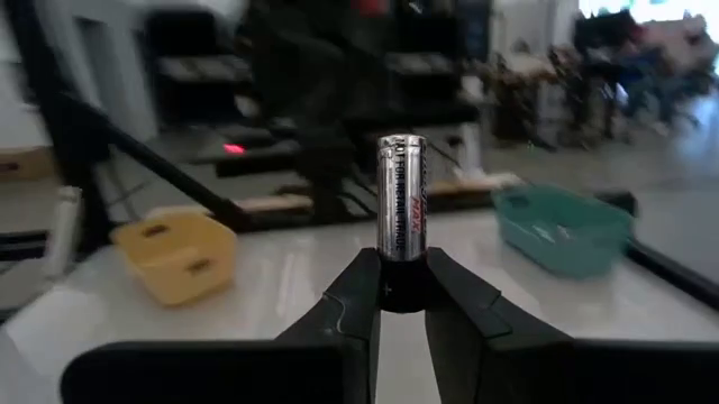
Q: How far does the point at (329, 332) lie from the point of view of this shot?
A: Approx. 6cm
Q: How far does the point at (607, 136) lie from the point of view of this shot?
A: Approx. 402cm
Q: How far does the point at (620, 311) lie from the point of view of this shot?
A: Approx. 35cm
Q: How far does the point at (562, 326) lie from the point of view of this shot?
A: Approx. 34cm
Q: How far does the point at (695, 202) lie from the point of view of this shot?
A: Approx. 245cm
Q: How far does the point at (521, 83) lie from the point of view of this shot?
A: Approx. 409cm
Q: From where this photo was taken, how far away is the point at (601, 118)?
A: Approx. 400cm
